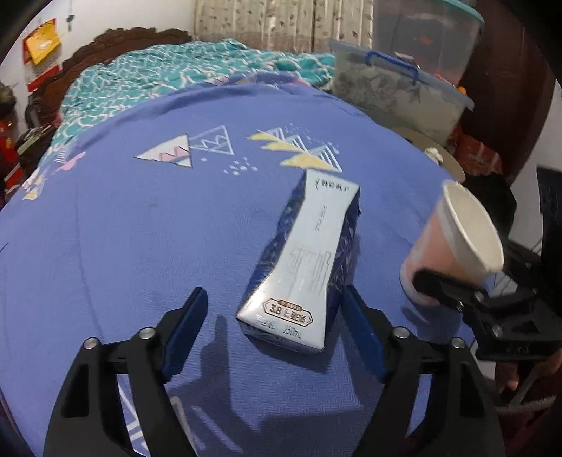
(1) what is distance of pixel <214, 96> to the camera
Tell me briefly.
Solution: The estimated depth of pixel <214, 96> from the camera is 42.1 cm.
(2) What distance separates pixel <276, 147> from the camera? Tell me briefly.
Solution: Pixel <276, 147> appears at a camera distance of 27.8 cm.
(3) I'm wondering how far pixel <164, 98> is from pixel <214, 96>. Tell me briefly.
Solution: The segment joining pixel <214, 96> and pixel <164, 98> has a length of 12.9 cm.
(4) does pixel <183, 201> sit further than 10 cm away from the lens
Solution: Yep
(5) What depth does the camera see pixel <164, 98> at? Tell me briefly.
Solution: Measured from the camera, pixel <164, 98> is 40.2 cm away.
(6) Which one is farther, camera-wise: pixel <392, 152> or pixel <326, 415>? Tell me briefly.
Solution: Between pixel <392, 152> and pixel <326, 415>, the object deeper in the scene is pixel <392, 152>.
(7) Please determine how far apart pixel <359, 397> and pixel <183, 201> are. Tell me briefly.
Solution: The segment joining pixel <359, 397> and pixel <183, 201> has a length of 22.6 cm.
(8) I'd like the distance from the camera to pixel <359, 397>. Tell me briefly.
Solution: The z-distance from the camera to pixel <359, 397> is 10.5 cm.
